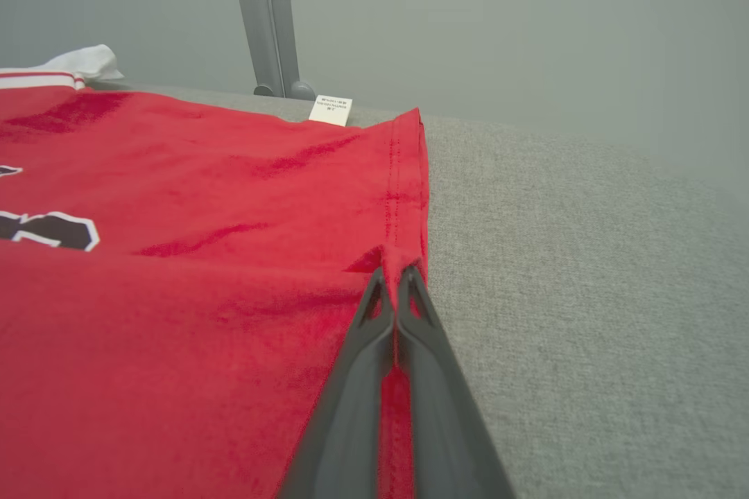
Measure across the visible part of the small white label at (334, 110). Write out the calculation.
Real span: about 2.7 cm
Edges: (313, 106), (349, 113)
Span in the image = sqrt((349 - 313)^2 + (113 - 106)^2) = 37 px
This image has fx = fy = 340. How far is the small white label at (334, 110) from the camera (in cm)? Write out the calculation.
Distance from the camera = focal length * real span / span in the image = 340 * 2.7 / 37 = 24.8 cm
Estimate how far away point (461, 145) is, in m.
0.238
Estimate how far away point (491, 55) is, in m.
0.492
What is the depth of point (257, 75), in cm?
54.6
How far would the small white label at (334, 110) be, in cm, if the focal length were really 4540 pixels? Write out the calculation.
Distance from the camera = focal length * real span / span in the image = 4540 * 2.7 / 37 = 331.3 cm
